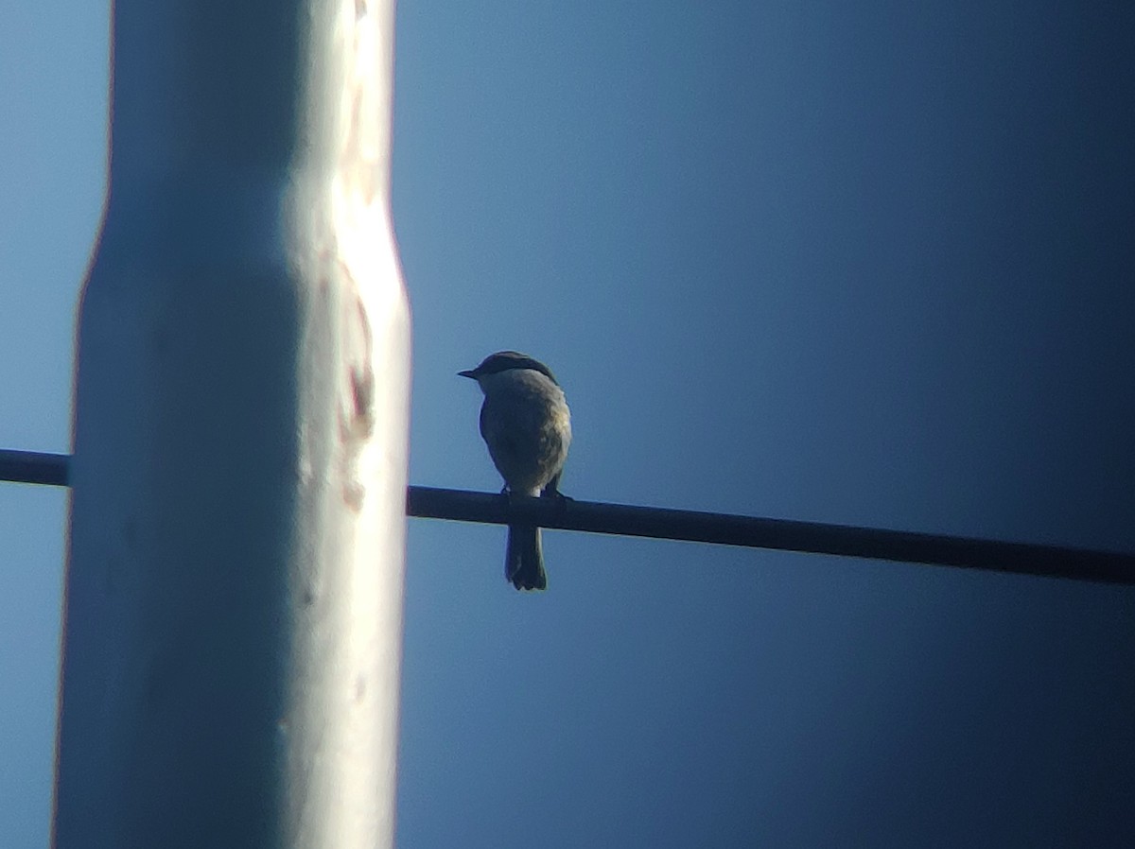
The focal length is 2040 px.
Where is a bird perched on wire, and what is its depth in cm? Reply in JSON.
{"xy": [523, 446], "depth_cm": 115.2}
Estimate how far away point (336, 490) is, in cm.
49.0
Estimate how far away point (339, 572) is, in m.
0.489
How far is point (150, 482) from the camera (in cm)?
48.7
